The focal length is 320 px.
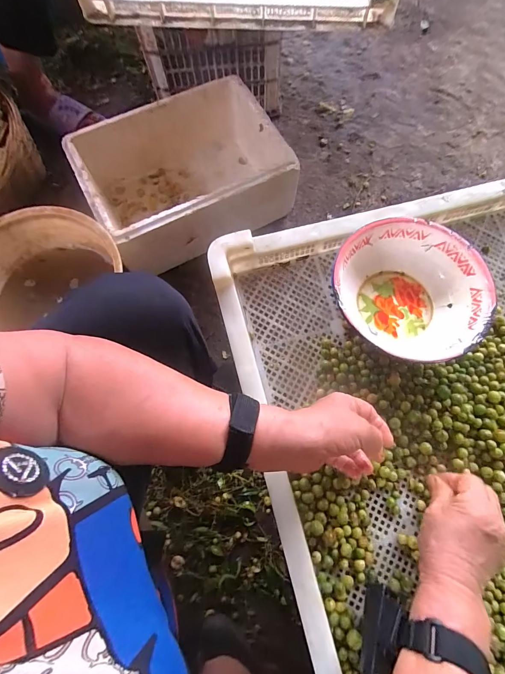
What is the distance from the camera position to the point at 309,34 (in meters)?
0.82

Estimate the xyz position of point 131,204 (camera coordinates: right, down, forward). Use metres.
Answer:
(-0.335, -0.372, 0.913)

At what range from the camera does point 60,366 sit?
9.95 inches

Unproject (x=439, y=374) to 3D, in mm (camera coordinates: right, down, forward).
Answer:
(249, 49, 413)

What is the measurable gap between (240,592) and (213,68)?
4.272 feet

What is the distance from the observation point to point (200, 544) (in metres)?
0.65

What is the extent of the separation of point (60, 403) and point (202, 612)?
598mm

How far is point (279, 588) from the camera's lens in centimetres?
62.7

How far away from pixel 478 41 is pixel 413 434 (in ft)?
4.12

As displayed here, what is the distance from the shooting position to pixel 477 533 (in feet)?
0.97

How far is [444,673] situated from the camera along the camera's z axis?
0.793 feet

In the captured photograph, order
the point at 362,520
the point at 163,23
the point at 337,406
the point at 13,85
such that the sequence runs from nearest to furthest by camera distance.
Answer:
the point at 337,406, the point at 362,520, the point at 163,23, the point at 13,85

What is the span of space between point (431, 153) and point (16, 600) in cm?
117.8

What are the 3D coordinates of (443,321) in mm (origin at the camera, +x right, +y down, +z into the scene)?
(256, -21, 416)

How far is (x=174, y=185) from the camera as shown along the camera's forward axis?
959mm

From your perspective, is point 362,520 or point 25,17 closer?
point 362,520

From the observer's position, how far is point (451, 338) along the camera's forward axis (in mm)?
389

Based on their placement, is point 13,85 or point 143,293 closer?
point 143,293

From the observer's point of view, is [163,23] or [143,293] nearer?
[143,293]

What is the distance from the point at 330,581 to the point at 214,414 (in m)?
0.25

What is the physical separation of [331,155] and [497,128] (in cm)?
50.1

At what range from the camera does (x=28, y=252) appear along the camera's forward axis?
0.72 m

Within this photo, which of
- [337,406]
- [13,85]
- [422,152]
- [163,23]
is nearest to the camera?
[337,406]
